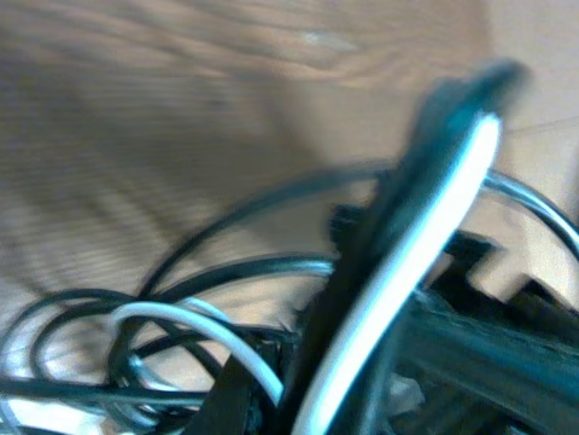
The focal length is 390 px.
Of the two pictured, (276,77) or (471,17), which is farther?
(471,17)

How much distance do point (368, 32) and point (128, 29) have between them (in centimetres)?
29.0

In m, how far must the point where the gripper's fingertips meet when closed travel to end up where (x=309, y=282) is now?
0.253

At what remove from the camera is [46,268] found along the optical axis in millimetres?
204

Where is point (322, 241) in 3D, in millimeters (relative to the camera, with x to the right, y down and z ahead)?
(30, 22, 362)

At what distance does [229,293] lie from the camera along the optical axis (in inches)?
11.28

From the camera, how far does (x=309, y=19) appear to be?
375 millimetres

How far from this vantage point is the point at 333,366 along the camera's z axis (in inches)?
2.42

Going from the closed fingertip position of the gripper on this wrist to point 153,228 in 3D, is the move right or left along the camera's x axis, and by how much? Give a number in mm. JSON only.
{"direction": "left", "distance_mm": 83}

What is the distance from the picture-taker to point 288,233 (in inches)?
13.09

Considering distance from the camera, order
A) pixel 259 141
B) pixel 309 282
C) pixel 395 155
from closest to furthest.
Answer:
pixel 259 141 < pixel 309 282 < pixel 395 155

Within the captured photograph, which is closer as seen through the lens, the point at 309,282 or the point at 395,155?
the point at 309,282

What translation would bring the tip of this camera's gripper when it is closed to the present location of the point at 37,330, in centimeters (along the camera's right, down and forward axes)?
(-12.7, 2.6, 10.4)

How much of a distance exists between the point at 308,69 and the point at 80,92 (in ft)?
0.692

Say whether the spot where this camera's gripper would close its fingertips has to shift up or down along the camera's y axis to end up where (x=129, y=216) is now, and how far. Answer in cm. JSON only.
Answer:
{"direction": "up", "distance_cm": 3.4}

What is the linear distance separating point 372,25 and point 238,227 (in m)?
0.307

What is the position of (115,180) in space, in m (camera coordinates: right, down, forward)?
(-0.106, -0.022, 0.234)

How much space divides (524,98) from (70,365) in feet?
2.610

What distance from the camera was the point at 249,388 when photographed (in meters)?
0.068

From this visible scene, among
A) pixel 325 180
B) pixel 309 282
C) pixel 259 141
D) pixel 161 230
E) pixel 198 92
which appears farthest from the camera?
pixel 325 180

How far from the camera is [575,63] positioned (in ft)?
2.145

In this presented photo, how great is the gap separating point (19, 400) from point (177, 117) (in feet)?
0.618

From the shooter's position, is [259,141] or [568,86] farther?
[568,86]

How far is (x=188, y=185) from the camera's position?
27.0 cm

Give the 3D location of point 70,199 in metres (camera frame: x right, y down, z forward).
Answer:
(-0.124, -0.010, 0.215)

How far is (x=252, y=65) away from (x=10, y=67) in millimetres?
173

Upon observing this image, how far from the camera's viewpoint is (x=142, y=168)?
0.811ft
